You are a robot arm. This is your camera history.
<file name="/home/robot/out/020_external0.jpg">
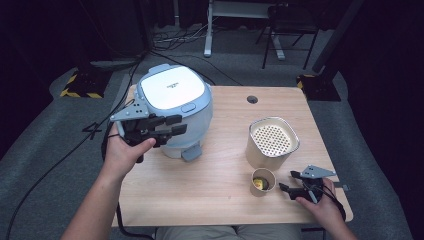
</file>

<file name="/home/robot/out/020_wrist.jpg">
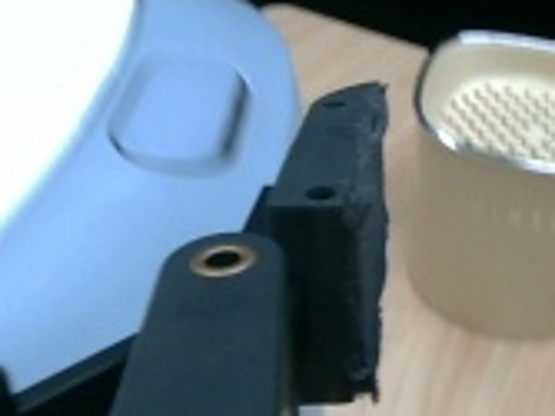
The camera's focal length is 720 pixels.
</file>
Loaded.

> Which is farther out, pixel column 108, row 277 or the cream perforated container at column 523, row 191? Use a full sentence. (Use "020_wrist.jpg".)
Between pixel column 108, row 277 and the cream perforated container at column 523, row 191, the more distant from the lens is the cream perforated container at column 523, row 191.
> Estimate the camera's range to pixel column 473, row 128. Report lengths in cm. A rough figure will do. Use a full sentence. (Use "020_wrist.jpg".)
Relative to the camera, pixel column 473, row 128 sits at a depth of 41 centimeters.
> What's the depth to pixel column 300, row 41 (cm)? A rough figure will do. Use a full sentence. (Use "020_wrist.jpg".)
The distance from the camera to pixel column 300, row 41 comes out to 72 centimeters.
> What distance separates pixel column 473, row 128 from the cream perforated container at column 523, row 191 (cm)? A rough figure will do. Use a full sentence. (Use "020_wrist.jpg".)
Pixel column 473, row 128 and the cream perforated container at column 523, row 191 are 7 centimeters apart.
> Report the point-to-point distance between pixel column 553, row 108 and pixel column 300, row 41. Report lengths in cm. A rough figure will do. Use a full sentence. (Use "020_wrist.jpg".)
As the crow flies, pixel column 553, row 108 to pixel column 300, row 41 is 35 centimeters.
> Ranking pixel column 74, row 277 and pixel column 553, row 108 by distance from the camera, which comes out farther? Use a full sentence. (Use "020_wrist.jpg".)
Between pixel column 74, row 277 and pixel column 553, row 108, the greater distance from the camera belongs to pixel column 553, row 108.
